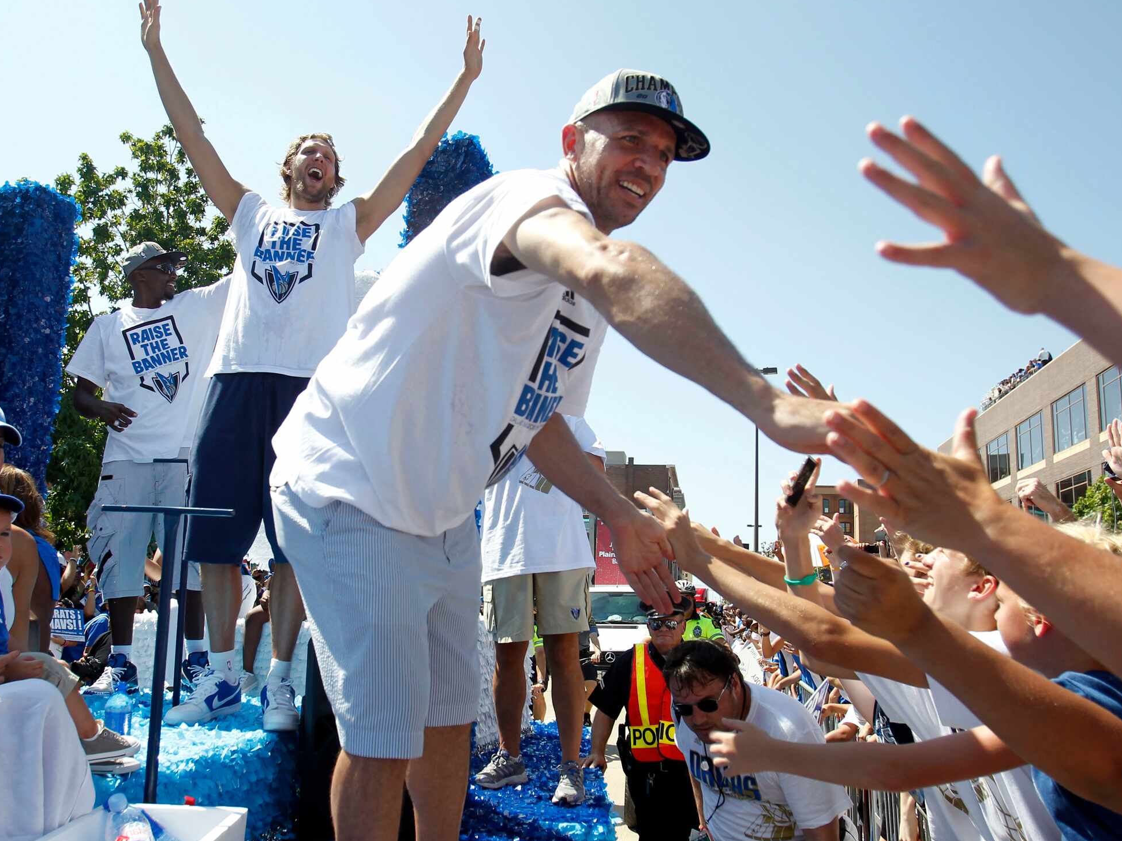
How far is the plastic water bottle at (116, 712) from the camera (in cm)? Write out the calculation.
Edge pixels: (121, 682), (116, 732)
Physical size ~ 21.2 cm
Apparent size = sqrt((121 - 116)**2 + (732 - 682)**2) = 50 px
Focal length ~ 950 px
Depth = focal length * physical size / apparent size = 950 * 21.2 / 50 = 402.8 cm
